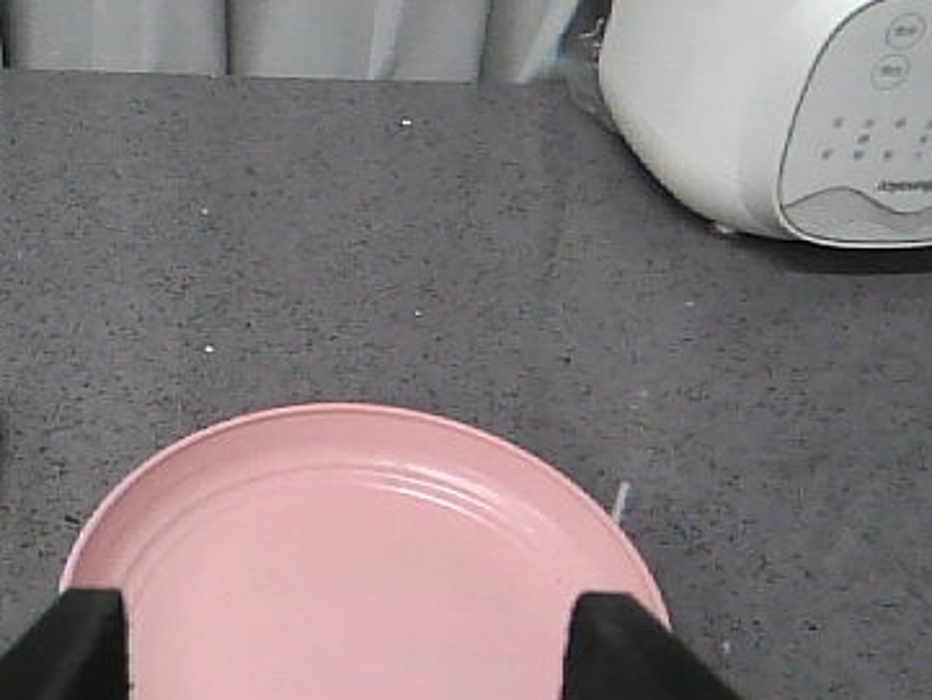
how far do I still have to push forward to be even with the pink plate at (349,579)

11.4 inches.

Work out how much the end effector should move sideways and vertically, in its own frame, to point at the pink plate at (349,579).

Right: 0.1 inches, then down: 6.3 inches.

